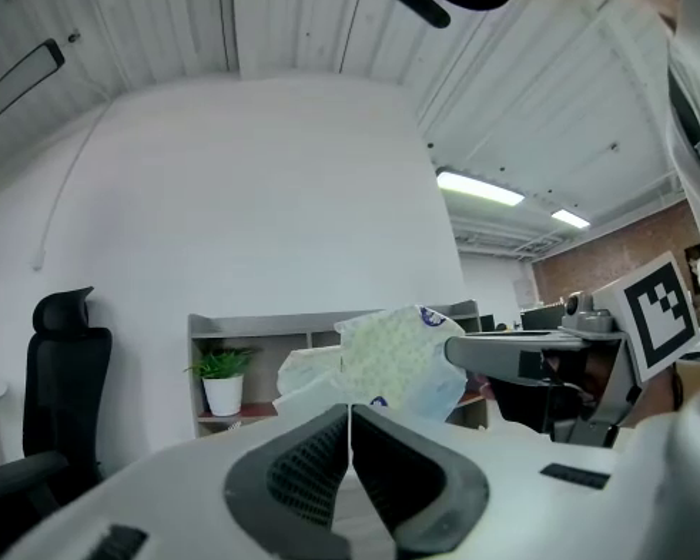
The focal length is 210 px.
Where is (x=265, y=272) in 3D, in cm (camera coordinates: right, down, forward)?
(-28.0, -2.7, 69.1)

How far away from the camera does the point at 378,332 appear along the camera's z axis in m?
0.16

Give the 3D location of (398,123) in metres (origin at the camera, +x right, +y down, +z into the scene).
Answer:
(0.278, -0.914, 1.102)

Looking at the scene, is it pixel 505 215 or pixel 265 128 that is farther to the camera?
pixel 505 215

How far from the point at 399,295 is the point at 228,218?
2.259 ft

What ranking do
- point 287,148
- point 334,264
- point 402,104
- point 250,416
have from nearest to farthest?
1. point 250,416
2. point 334,264
3. point 287,148
4. point 402,104

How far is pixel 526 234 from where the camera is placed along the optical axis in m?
3.35

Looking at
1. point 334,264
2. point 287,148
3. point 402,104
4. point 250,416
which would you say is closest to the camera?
point 250,416

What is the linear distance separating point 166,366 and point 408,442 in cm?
79.4

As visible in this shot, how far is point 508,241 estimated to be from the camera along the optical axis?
3.85 meters

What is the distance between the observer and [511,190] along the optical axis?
5.963 feet

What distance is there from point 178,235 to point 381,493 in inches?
35.36

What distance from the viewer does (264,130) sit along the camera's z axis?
873 mm

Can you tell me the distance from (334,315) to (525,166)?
9.493 ft

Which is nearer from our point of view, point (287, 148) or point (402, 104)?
point (287, 148)

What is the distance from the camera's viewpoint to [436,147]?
6.110ft

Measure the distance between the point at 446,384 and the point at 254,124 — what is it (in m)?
1.22

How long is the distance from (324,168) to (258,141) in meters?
0.33

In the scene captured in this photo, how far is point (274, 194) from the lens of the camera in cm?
78.4

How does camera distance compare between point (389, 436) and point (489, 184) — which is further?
point (489, 184)

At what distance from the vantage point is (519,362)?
125mm

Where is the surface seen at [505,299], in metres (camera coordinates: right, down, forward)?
(3.383, 0.377, 4.092)

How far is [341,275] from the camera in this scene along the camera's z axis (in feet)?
2.46
